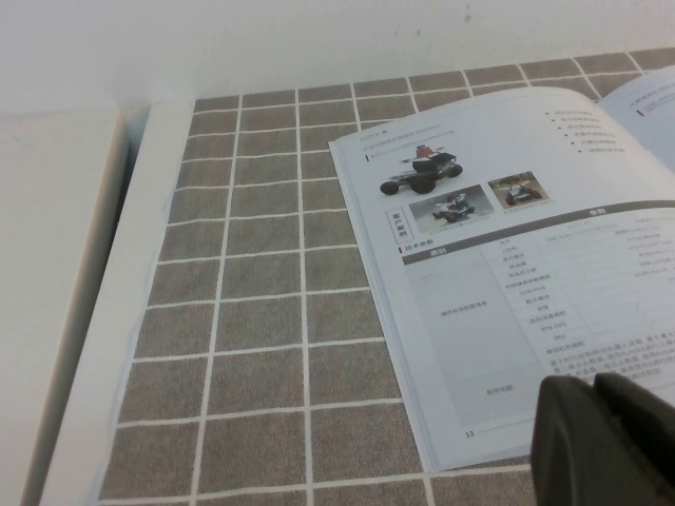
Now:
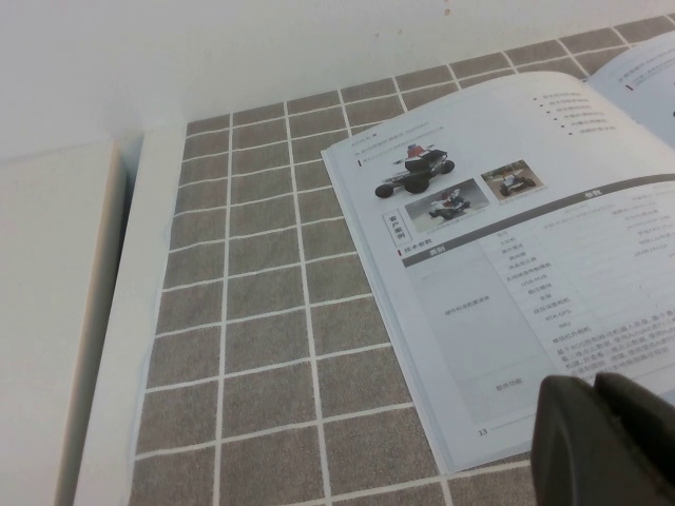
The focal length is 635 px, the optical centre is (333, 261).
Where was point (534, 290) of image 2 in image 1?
[531, 300]
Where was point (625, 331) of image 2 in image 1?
[619, 349]
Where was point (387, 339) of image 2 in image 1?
[381, 334]
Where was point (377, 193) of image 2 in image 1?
[382, 189]
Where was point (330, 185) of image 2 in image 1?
[336, 176]
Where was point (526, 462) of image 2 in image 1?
[510, 467]
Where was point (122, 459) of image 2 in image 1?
[104, 426]
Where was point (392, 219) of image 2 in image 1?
[395, 217]
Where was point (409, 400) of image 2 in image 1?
[398, 395]
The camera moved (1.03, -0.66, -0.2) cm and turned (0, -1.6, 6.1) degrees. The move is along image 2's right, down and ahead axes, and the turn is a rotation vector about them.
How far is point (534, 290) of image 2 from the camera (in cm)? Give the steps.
Match in image 1: (531, 300)
Lens distortion: small
With the camera's turn undone = (531, 300) rotated by (0, 1.6, -6.1) degrees = (554, 278)
Parallax in x = 554 - 534 = 20 px
Pixels from centre = 554 - 333 = 221 px
Depth = (focal length * move right - pixels from centre * move ahead) / parallax = (635 * 1.03 - 221 * (-0.2)) / 20 = (654.05 - (-44.2)) / 20 = 698.25 / 20 = 34.9 cm
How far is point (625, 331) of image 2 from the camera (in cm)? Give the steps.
Match in image 1: (619, 349)
Lens distortion: small
With the camera's turn undone = (619, 349) rotated by (0, 1.6, -6.1) degrees = (648, 318)
Parallax in x = 648 - 625 = 23 px
Pixels from centre = 648 - 333 = 315 px
Depth = (focal length * move right - pixels from centre * move ahead) / parallax = (635 * 1.03 - 315 * (-0.2)) / 23 = (654.05 - (-63)) / 23 = 717.05 / 23 = 31.2 cm
